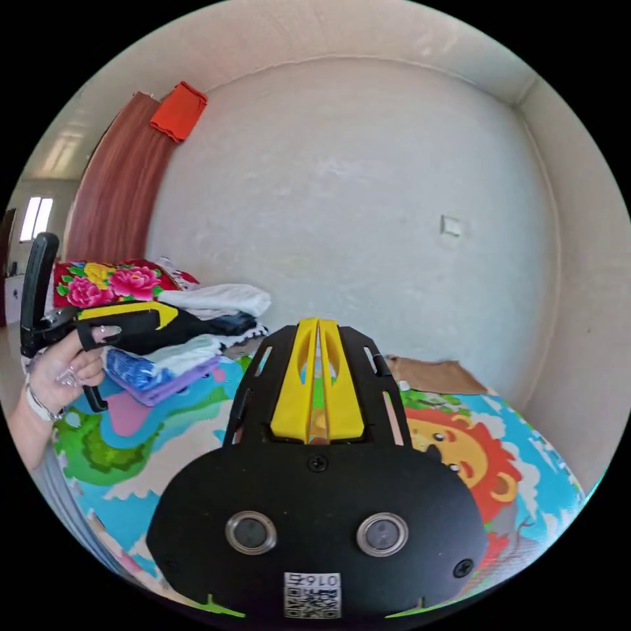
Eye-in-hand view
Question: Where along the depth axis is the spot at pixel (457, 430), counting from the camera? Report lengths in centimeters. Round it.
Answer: It's 39 centimeters away.

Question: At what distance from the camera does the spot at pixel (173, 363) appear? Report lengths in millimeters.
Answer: Approximately 405 millimeters.

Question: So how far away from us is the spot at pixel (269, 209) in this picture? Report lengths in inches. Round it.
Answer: It's about 36 inches away.

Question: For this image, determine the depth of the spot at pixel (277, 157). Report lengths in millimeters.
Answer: 845 millimeters from the camera.

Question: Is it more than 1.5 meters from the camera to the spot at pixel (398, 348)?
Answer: no

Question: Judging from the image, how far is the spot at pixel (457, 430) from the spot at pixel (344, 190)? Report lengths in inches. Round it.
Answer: Around 44 inches.

